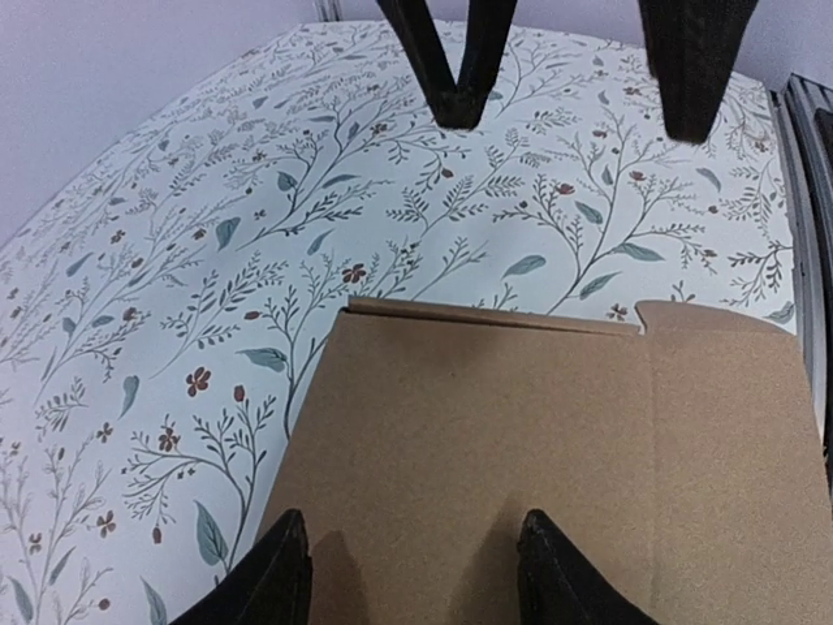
side offset from the gripper to the flowered table cloth near [177, 285] = Left by 15.7 cm.
measured fingertip distance to the cardboard near [664, 443] = 6.9 cm.
fingertip approach offset of the flowered table cloth near [177, 285] = 18.5 cm.
